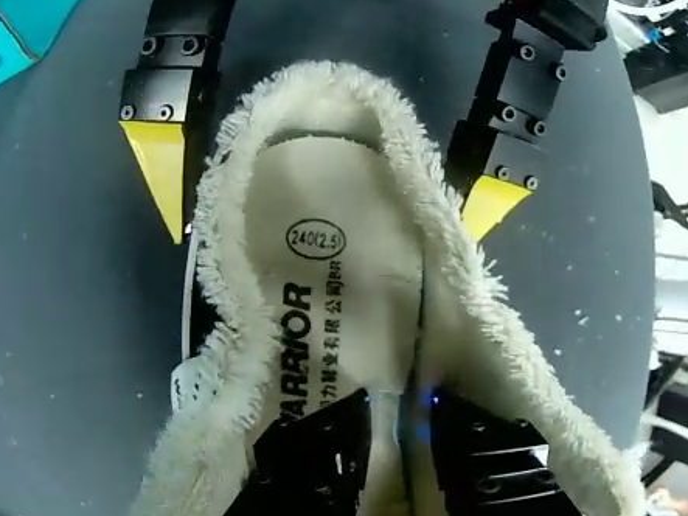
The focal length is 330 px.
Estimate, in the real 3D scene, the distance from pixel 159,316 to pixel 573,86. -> 24.7 cm
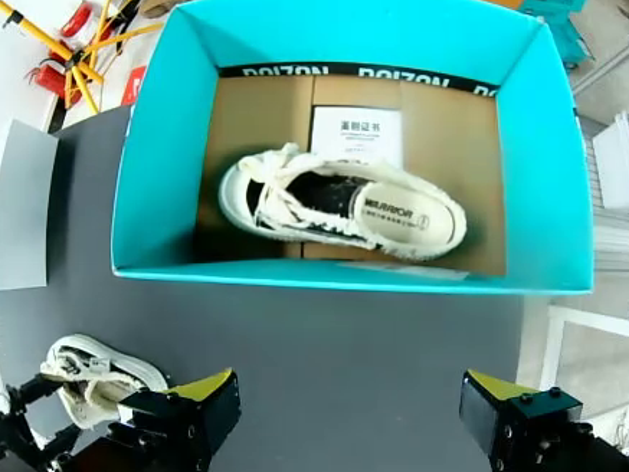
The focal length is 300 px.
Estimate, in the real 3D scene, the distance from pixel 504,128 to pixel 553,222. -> 15.9 cm
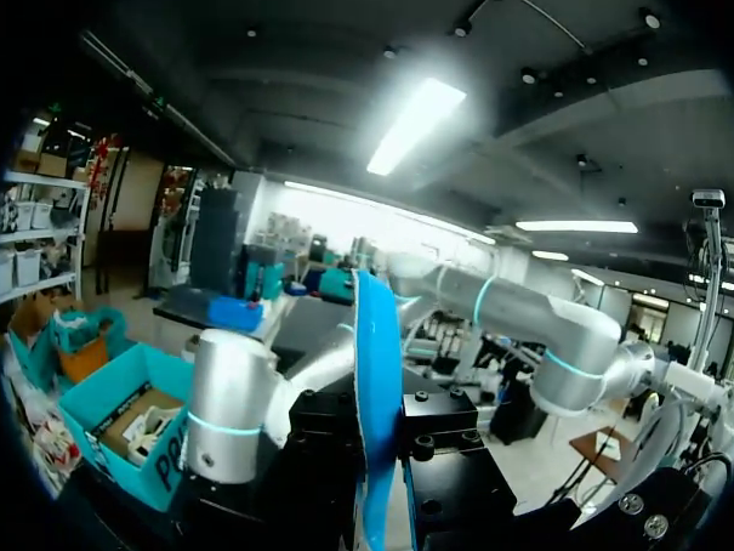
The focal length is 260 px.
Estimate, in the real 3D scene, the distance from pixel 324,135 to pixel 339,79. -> 156.4 cm
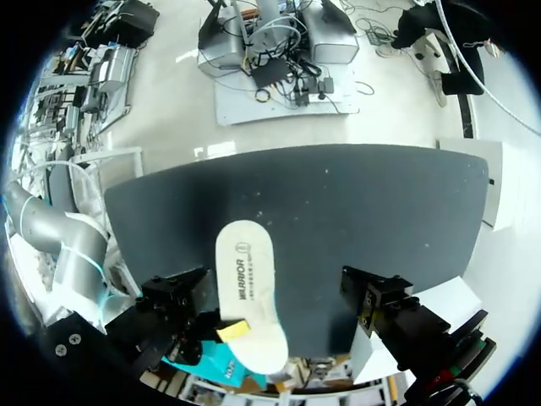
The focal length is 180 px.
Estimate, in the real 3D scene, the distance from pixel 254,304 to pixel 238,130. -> 100.2 cm
